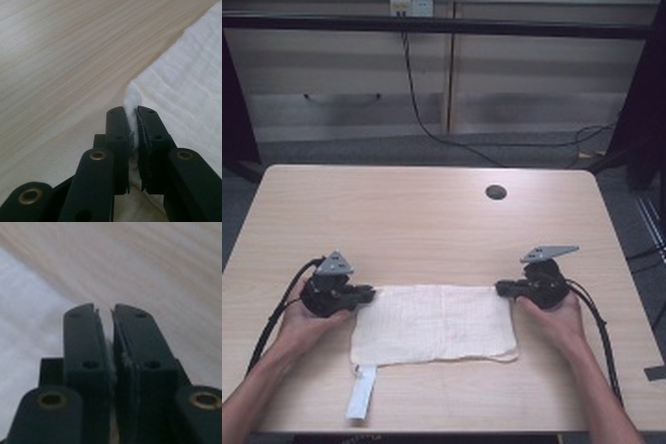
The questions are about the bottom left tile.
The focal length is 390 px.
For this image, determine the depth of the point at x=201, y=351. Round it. roughly 12 centimeters
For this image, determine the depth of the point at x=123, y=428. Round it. roughly 8 centimeters
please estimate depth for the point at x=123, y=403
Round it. roughly 8 centimeters
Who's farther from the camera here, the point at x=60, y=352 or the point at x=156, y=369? the point at x=60, y=352
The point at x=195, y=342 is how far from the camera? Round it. roughly 12 centimeters
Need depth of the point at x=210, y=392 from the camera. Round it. roughly 7 centimeters
